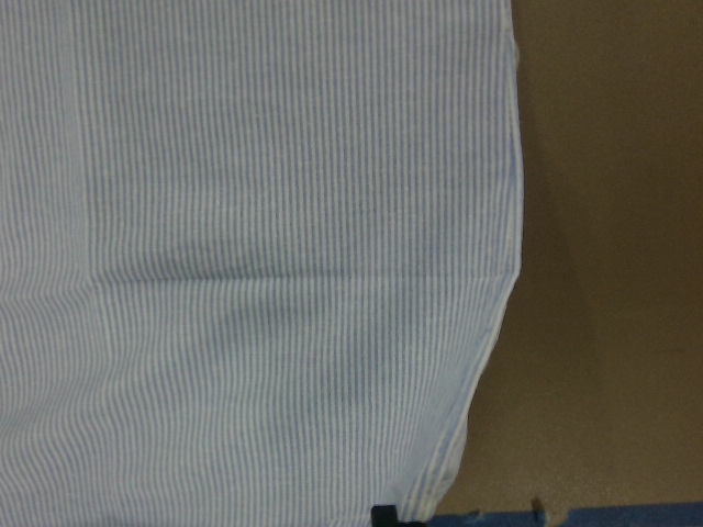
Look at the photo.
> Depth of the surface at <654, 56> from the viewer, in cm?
Estimated at 17.2 cm.
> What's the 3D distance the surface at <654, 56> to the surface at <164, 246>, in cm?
The distance is about 18.2 cm.
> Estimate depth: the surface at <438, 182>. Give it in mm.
Its depth is about 178 mm.
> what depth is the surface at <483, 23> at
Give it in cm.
It's 17.2 cm away.
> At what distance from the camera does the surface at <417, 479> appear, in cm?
About 15.5 cm from the camera.
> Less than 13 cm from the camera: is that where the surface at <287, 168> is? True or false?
false
